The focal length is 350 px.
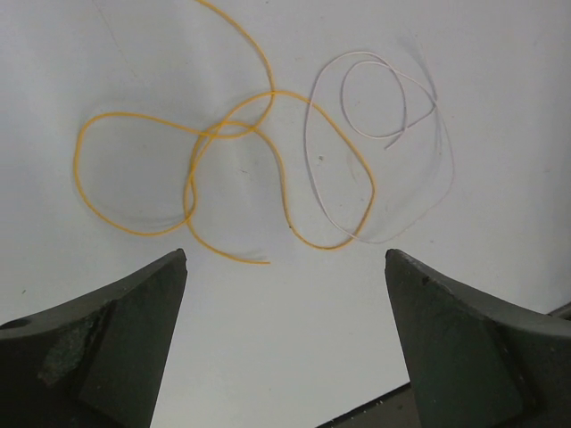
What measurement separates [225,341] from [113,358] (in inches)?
9.00

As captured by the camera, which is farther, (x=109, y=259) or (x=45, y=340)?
(x=109, y=259)

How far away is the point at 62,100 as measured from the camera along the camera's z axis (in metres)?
0.255

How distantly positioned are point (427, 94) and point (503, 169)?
121 mm

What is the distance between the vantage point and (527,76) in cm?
36.4

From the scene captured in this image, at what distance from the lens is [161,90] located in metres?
0.272

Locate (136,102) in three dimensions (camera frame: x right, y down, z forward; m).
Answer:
(-0.117, -0.089, 0.268)

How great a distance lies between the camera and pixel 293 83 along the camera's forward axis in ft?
0.982

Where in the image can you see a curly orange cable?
(219, 132)

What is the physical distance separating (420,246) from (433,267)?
0.027m

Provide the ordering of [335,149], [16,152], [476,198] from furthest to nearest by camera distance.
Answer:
[476,198]
[335,149]
[16,152]

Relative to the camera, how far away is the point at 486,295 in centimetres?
9.3

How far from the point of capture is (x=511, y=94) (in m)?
0.361

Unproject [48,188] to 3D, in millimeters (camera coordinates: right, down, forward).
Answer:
(-179, -21, 257)

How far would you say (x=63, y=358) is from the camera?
0.226ft

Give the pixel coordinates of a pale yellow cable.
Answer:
(305, 135)

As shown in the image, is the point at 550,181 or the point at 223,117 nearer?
the point at 223,117

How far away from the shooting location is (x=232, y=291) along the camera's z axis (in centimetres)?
30.2

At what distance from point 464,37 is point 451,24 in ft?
0.061
